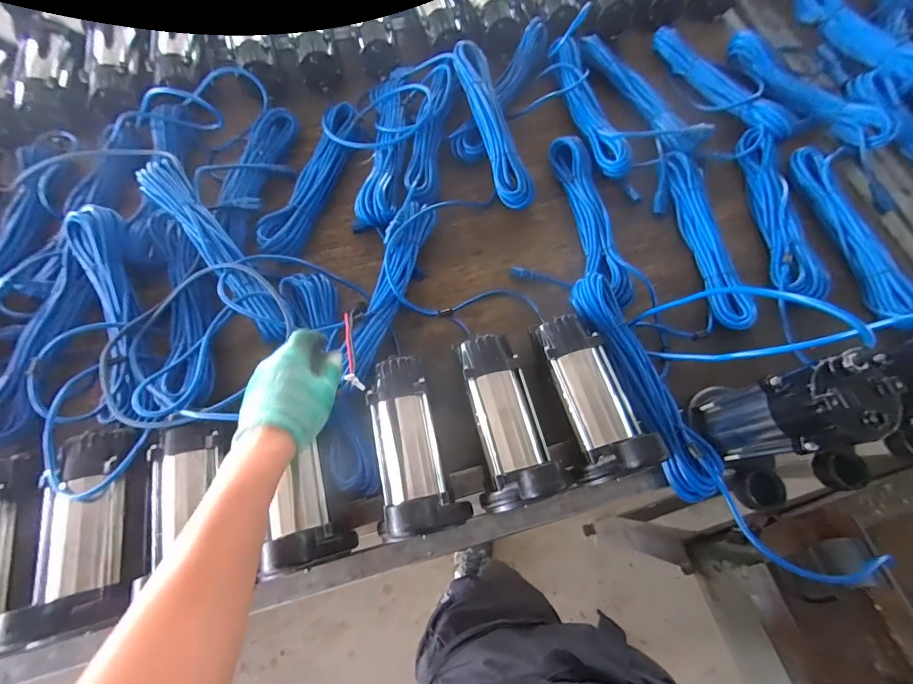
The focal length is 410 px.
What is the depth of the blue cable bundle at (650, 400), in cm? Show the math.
Edges: (575, 282), (712, 498)
True size ≈ 37.6 cm
Size in pixels = √((712 - 575)² + (498 - 282)²) = 256 px
Depth = focal length · true size / size in pixels = 410 · 37.6 / 256 = 60.2 cm
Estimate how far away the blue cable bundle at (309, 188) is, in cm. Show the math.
Edges: (348, 102), (269, 254)
True size ≈ 31.9 cm
Size in pixels = √((348 - 269)² + (254 - 102)²) = 171 px
Depth = focal length · true size / size in pixels = 410 · 31.9 / 171 = 76.5 cm
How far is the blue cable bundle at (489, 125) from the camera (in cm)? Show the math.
Edges: (465, 40), (521, 210)
True size ≈ 33.8 cm
Size in pixels = √((521 - 465)² + (210 - 40)²) = 179 px
Depth = focal length · true size / size in pixels = 410 · 33.8 / 179 = 77.4 cm
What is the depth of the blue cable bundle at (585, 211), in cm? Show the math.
Edges: (559, 137), (621, 307)
True size ≈ 32.4 cm
Size in pixels = √((621 - 559)² + (307 - 137)²) = 181 px
Depth = focal length · true size / size in pixels = 410 · 32.4 / 181 = 73.4 cm
